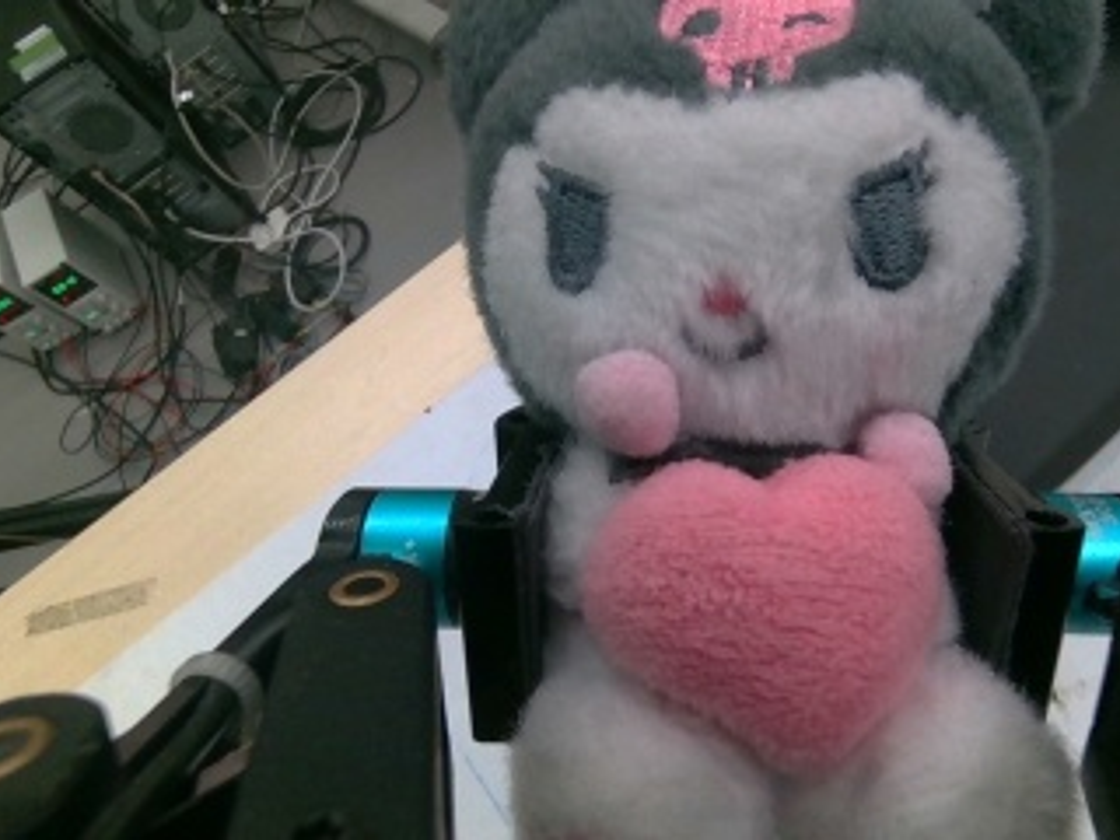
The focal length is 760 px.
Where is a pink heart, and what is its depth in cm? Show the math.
Pixel: (764, 586)
Endpoints: (634, 490), (916, 672)
Size in the image = sqrt((916 - 634)^2 + (672 - 490)^2) = 336 px
Physical size: about 2.5 cm
Depth = focal length * physical size / size in the image = 760 * 2.5 / 336 = 5.7 cm
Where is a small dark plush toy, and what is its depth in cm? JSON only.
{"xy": [757, 236], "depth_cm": 6.0}
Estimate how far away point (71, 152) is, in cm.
108.1
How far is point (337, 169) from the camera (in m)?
1.34
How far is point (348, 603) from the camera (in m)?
0.07
